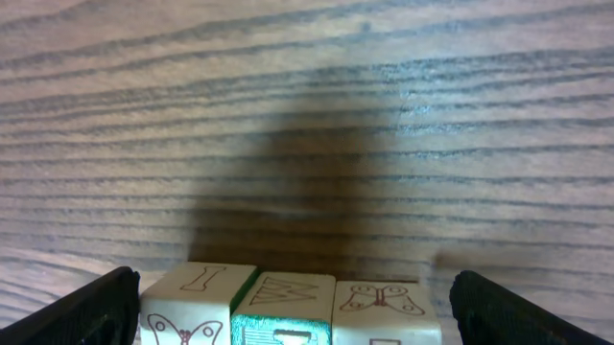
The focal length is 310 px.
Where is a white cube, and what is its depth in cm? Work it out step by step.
Position in the image: (282, 315)
Opposite edges: (237, 308), (331, 308)
Span in the image = 331 − 237 = 94 px
Actual span ≈ 2.7 cm
Distance from the camera = focal length × actual span ÷ span in the image = 310 × 2.7 ÷ 94 = 8.9 cm
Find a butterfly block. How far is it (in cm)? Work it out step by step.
Position in the image: (382, 310)
Opposite edges: (333, 312), (434, 312)
Span in the image = 434 − 333 = 101 px
Actual span ≈ 2.8 cm
Distance from the camera = focal length × actual span ÷ span in the image = 310 × 2.8 ÷ 101 = 8.6 cm
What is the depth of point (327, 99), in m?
0.11
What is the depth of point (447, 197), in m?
0.11
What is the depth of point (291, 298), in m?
0.10
